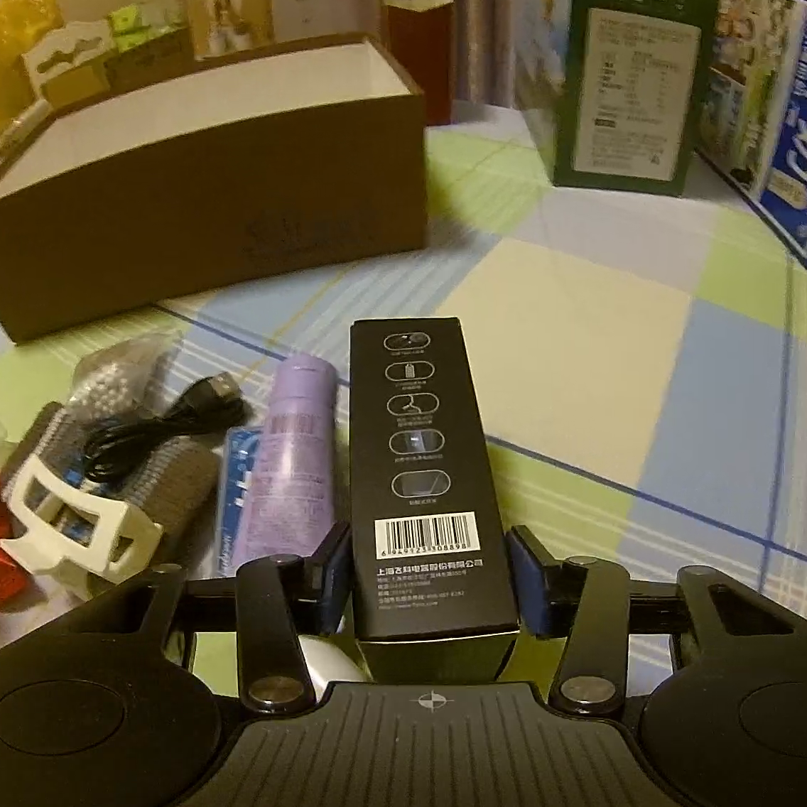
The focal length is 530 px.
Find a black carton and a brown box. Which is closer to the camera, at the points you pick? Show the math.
Black carton: at (434, 602), depth ≈ 12.5 cm
Brown box: at (276, 159), depth ≈ 28.3 cm
Comparison: 12.5 < 28.3
Closer to the camera: black carton
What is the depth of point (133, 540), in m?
0.181
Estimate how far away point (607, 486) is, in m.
0.240
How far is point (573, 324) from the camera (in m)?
0.311
